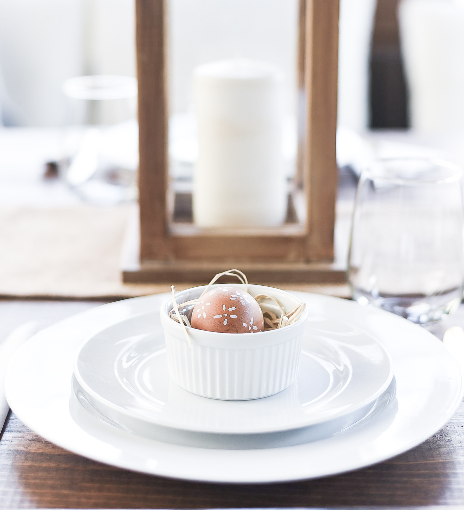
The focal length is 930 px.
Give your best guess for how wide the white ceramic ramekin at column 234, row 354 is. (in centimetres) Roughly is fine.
approximately 8 cm
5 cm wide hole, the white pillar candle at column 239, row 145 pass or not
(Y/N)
N
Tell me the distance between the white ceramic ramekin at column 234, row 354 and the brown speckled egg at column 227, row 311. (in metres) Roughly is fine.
approximately 0.03 m
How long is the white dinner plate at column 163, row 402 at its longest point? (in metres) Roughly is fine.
approximately 0.19 m
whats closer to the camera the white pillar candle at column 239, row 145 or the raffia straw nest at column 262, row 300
the raffia straw nest
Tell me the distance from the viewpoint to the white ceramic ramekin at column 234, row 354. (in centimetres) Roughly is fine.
approximately 56 cm
